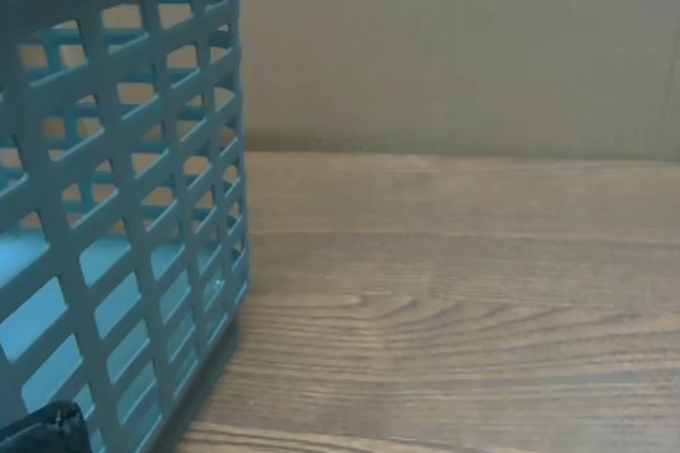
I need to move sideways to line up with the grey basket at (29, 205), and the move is 9.9 centimetres left.
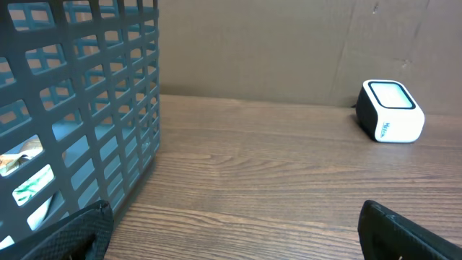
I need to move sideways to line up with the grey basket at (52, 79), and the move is 10.3 centimetres left.
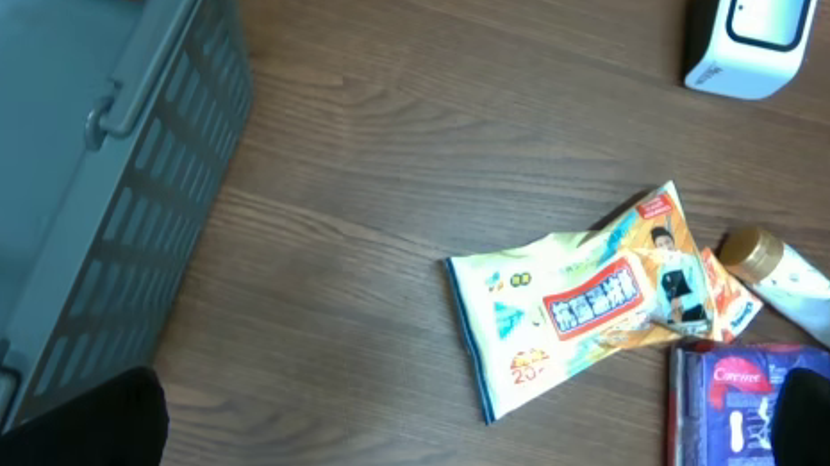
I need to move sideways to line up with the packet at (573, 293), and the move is 9.3 centimetres right.
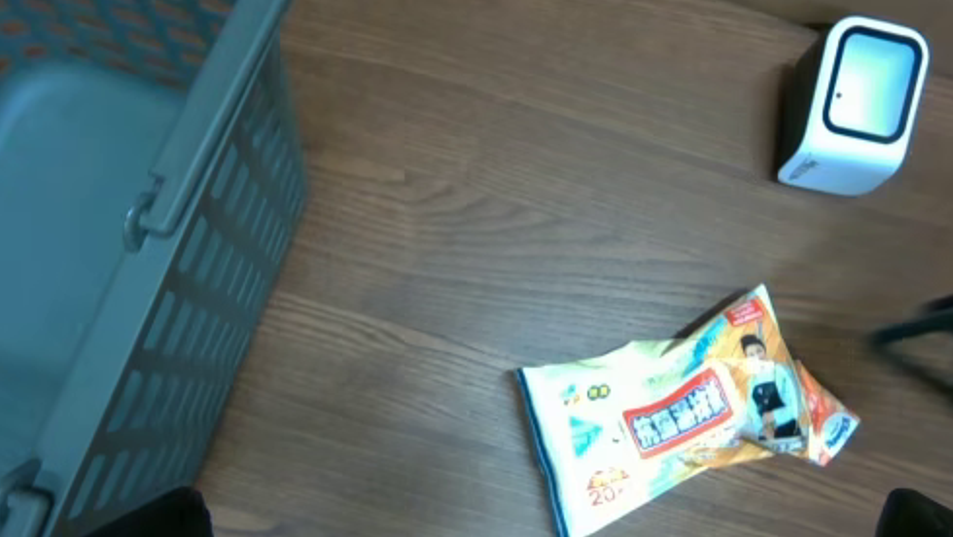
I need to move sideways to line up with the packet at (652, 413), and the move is 9.0 centimetres right.
